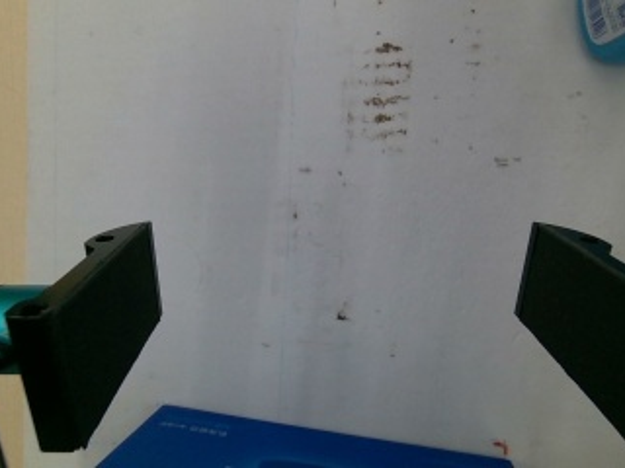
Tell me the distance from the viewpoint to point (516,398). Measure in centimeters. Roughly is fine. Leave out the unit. 28
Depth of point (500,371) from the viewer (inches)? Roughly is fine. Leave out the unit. 11
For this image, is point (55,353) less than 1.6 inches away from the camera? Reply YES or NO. NO.
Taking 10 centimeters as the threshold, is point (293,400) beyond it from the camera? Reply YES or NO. YES.
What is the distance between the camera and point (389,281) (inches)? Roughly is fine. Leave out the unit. 11
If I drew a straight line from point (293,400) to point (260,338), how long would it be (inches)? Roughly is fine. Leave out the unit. 2
